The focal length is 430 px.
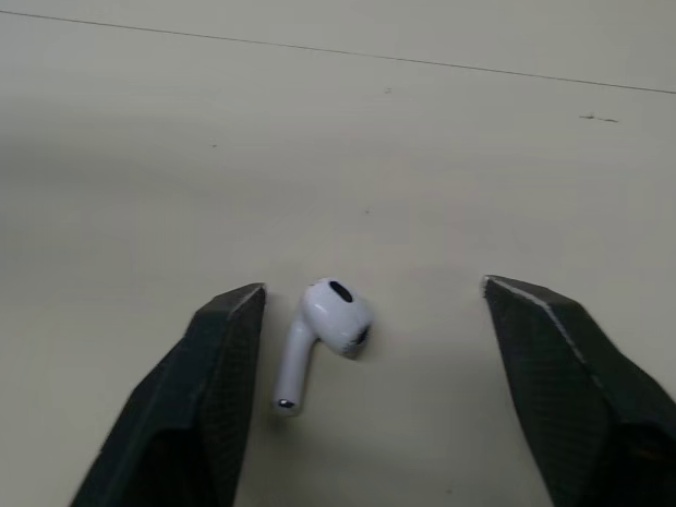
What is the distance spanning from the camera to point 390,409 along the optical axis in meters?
0.088

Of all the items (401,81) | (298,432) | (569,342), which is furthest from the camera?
(401,81)

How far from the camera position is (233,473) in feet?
0.233

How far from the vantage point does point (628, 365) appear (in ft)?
0.202

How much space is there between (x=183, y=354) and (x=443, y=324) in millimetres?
56

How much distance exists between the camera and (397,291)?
0.102m

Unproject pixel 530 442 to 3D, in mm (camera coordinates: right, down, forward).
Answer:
(35, 34, 76)

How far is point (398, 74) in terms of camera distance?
0.162 m

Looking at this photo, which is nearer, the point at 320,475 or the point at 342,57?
the point at 320,475

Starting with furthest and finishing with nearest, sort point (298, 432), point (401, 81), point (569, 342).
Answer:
point (401, 81) → point (298, 432) → point (569, 342)

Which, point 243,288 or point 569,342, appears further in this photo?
point 243,288

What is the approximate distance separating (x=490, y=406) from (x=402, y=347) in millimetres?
22

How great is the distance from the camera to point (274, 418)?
90 millimetres

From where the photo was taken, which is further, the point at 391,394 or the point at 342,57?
the point at 342,57

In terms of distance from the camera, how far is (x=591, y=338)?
0.215ft

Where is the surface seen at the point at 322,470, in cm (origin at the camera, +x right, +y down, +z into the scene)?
(-0.3, 4.2, 8.2)

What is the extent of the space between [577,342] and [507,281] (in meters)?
0.031

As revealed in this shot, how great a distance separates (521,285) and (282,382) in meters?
0.056

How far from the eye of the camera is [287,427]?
0.089 metres

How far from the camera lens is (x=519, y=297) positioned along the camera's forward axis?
0.277 ft

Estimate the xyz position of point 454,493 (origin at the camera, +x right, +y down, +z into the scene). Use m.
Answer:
(0.020, 0.042, 0.074)
